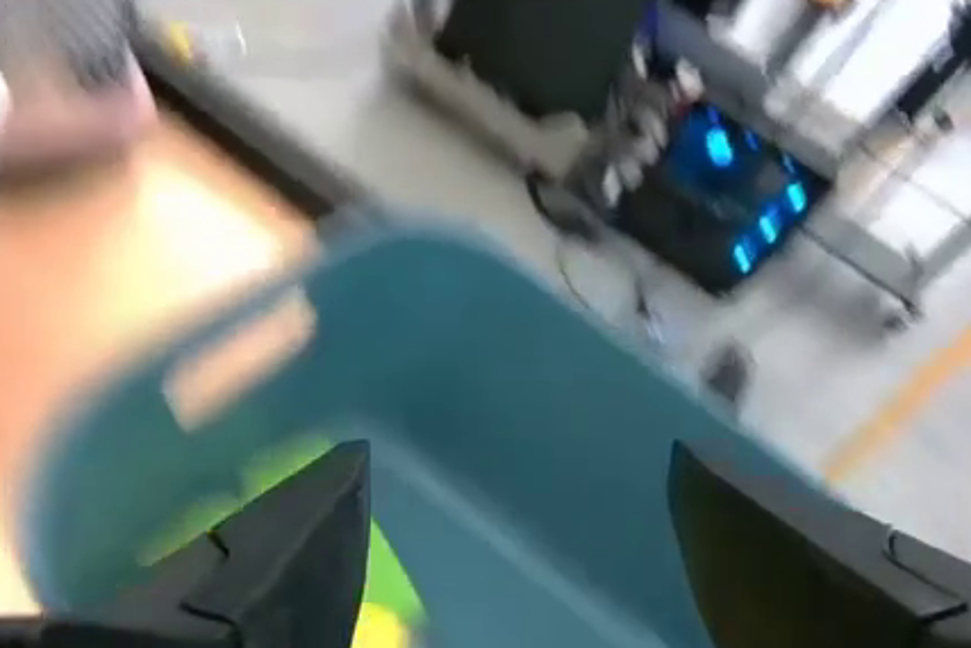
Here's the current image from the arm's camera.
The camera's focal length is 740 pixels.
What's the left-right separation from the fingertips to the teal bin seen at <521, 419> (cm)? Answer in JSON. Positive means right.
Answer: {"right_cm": 1}
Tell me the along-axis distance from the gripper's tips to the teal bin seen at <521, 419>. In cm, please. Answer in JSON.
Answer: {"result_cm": 10}
